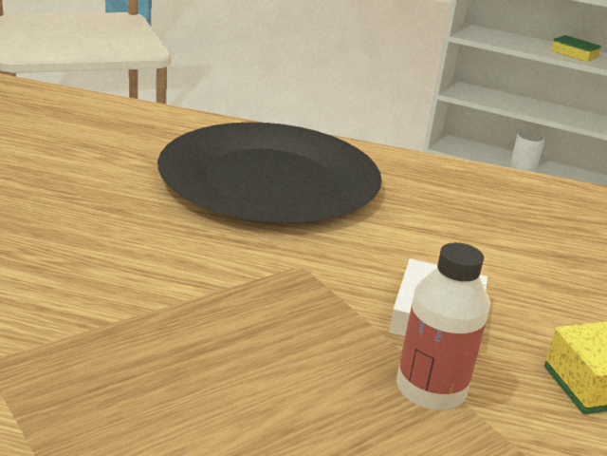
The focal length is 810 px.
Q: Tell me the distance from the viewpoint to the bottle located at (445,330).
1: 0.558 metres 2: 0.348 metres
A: 1
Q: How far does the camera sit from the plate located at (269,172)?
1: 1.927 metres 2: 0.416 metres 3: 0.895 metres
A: 3
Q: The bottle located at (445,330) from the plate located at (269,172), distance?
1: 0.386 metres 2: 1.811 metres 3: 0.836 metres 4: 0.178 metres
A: 1
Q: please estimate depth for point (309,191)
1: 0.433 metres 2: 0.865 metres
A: 2
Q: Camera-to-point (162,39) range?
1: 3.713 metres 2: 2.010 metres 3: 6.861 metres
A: 1
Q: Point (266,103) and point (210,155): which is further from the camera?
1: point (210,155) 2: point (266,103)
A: 2
